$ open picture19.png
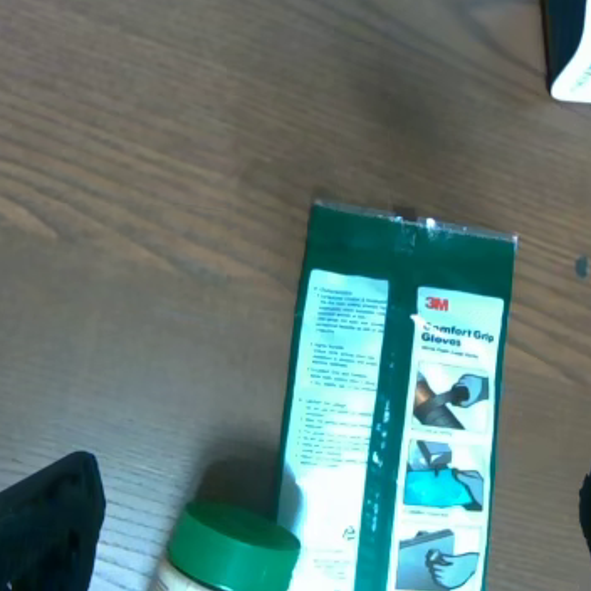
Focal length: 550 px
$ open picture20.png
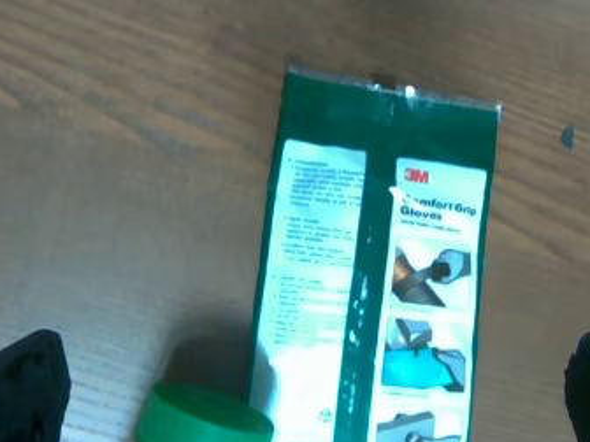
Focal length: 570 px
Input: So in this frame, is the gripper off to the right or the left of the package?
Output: Left.
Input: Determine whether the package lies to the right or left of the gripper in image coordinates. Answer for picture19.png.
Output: Right.
